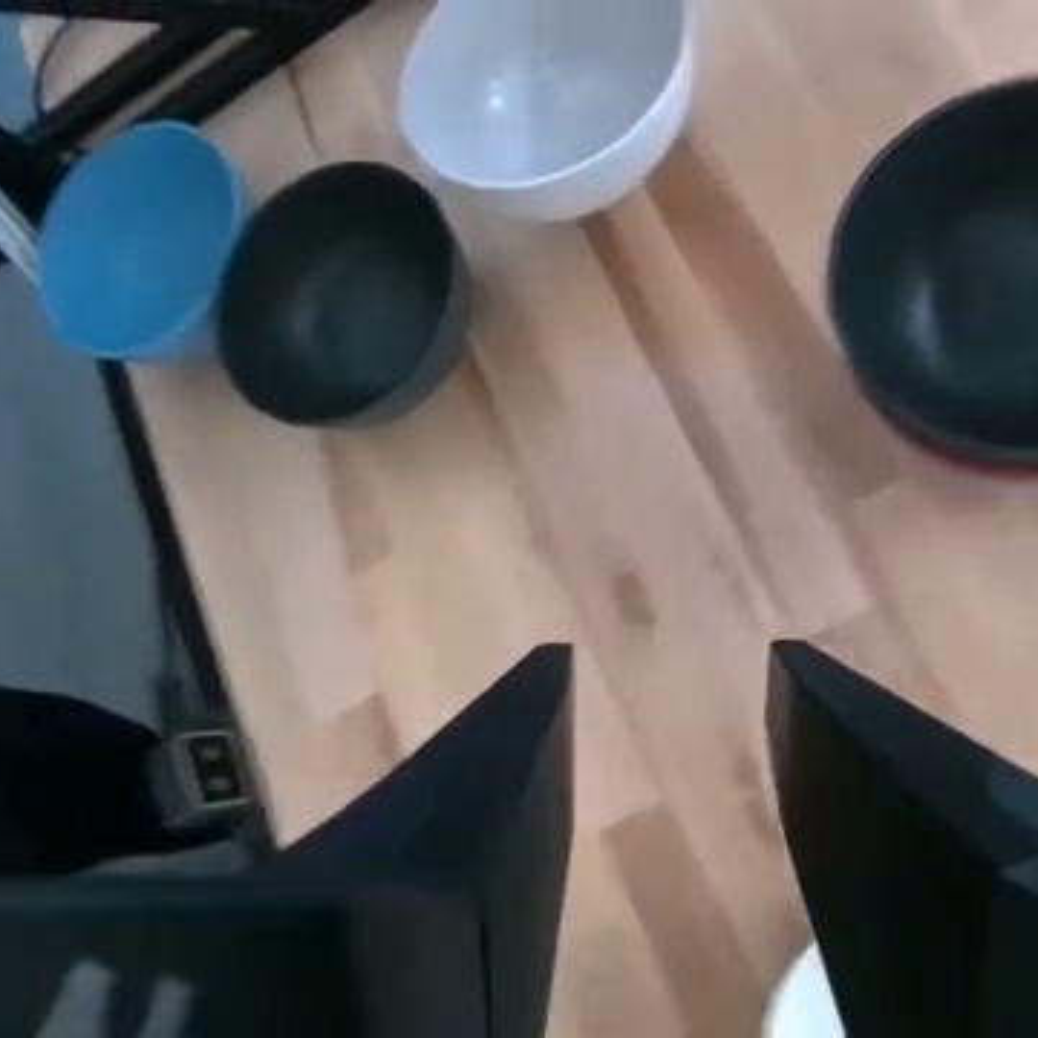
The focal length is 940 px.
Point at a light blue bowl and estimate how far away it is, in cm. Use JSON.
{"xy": [151, 203], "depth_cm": 60.0}
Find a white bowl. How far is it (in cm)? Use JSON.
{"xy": [549, 82], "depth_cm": 55.6}
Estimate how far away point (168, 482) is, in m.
0.615
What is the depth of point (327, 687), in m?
0.552
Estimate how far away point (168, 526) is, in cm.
60.9
